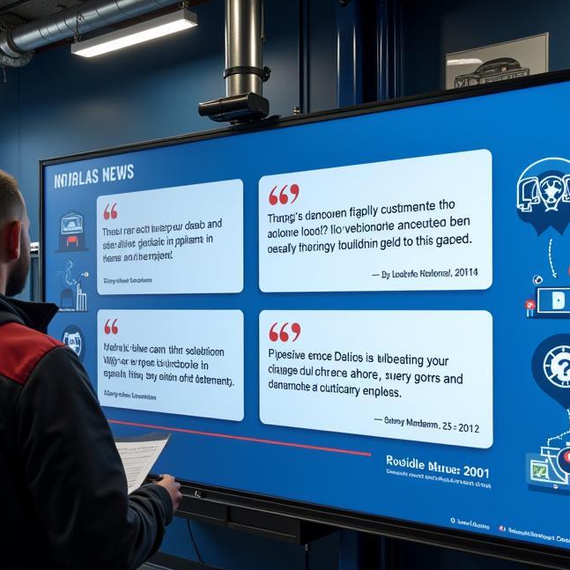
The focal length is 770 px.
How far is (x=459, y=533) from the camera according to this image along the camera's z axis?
2383mm

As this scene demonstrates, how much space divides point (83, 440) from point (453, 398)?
5.20 ft

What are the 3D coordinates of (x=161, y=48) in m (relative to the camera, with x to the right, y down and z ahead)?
(-0.74, -1.40, 4.62)

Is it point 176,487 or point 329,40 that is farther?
point 329,40

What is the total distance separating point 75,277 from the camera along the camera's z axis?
3457mm

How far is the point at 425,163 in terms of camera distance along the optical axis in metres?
2.54

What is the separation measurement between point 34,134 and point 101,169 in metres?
2.35

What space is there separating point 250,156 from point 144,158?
0.55m

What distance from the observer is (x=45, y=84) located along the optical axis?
537 cm

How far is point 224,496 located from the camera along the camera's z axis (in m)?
2.91

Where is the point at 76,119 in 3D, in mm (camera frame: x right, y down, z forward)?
(-1394, -1103, 5111)

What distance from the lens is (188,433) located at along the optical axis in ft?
9.98

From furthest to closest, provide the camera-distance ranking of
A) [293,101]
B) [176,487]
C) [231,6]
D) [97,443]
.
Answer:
[293,101] > [231,6] > [176,487] > [97,443]

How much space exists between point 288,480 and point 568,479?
98 cm

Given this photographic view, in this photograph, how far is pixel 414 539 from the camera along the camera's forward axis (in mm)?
2454

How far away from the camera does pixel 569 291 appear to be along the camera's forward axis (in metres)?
2.26

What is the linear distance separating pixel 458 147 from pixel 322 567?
87.2 inches

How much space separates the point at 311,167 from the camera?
2.78 m

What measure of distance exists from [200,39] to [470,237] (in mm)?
2573

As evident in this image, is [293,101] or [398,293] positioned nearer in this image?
[398,293]

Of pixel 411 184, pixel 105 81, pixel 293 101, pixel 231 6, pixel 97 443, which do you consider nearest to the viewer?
pixel 97 443

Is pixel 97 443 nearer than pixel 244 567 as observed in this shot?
Yes

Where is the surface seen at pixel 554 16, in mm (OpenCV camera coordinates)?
(1085, -1082, 3261)
